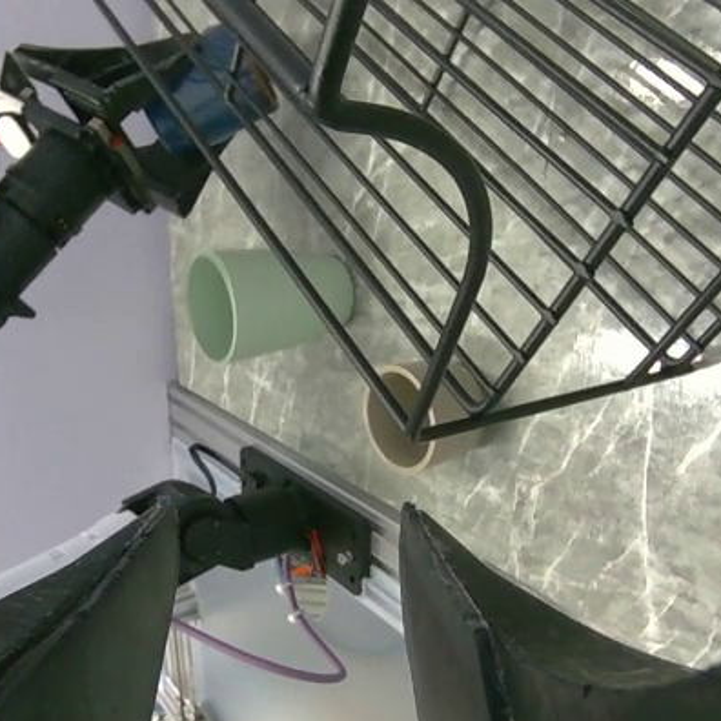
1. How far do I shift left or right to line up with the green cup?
36 mm to the left
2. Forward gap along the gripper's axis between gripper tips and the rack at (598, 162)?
Roughly 238 mm
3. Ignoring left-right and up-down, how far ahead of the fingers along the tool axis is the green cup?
Roughly 276 mm
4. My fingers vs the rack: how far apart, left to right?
142 mm to the right
